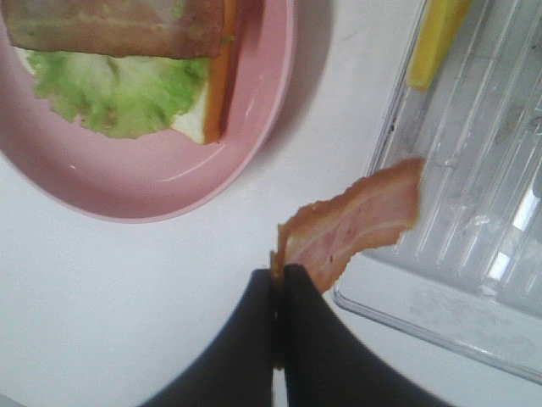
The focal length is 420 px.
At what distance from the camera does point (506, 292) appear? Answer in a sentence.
The z-distance from the camera to point (506, 292) is 22.0 centimetres.
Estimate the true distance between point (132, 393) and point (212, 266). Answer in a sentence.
distance from point (132, 393) to point (212, 266) is roughly 12.8 centimetres
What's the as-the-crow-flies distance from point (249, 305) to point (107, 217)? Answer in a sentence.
Taking depth into account, point (249, 305) and point (107, 217) are 17.2 centimetres apart.
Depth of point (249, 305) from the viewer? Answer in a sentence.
Point (249, 305) is at a depth of 9.4 centimetres.
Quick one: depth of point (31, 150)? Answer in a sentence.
From the look of it, point (31, 150) is 25.7 centimetres from the camera.
